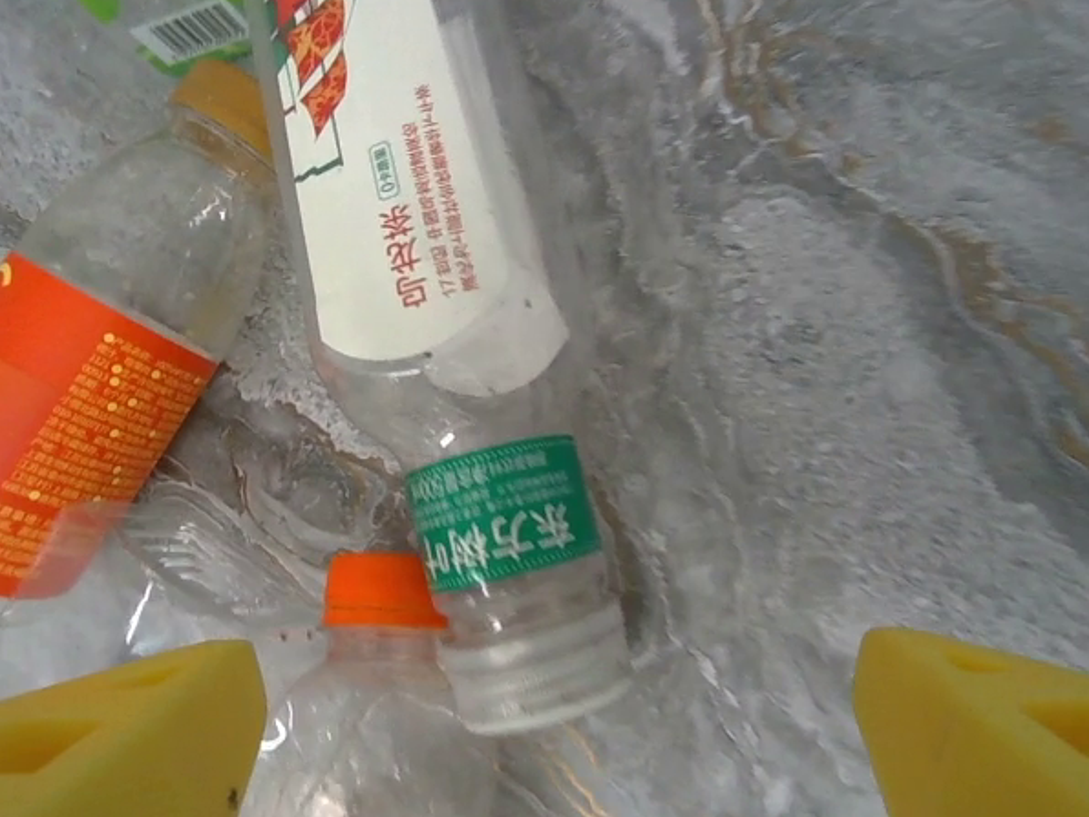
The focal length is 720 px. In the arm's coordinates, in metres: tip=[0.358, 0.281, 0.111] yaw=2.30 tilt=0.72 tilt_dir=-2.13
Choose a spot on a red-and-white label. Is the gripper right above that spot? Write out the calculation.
Red-and-white label: at (79, 395)
Spot straight below the gripper: (624, 631)
Gap right in the image ≈ -0.131 m
Gap up in the image ≈ 0.056 m
Image right, in the arm's axes = (cos(yaw), sin(yaw)) = (cos(2.30), sin(2.30)) = (-0.666, 0.746)
Image up, in the arm's axes = (-sin(yaw), cos(yaw)) = (-0.746, -0.666)
Move = gap right · image right + gap up · image up = -0.131 · (-0.666, 0.746) + 0.056 · (-0.746, -0.666) = (0.045, -0.135) m
Goal = tip + move = (0.358, 0.281) + (0.045, -0.135) = (0.403, 0.146) m
Distance to move = √(0.045² + (-0.135)²) = 0.142 m
Lined up (within 0.02 m)? 0.142 ≥ 0.02, so no
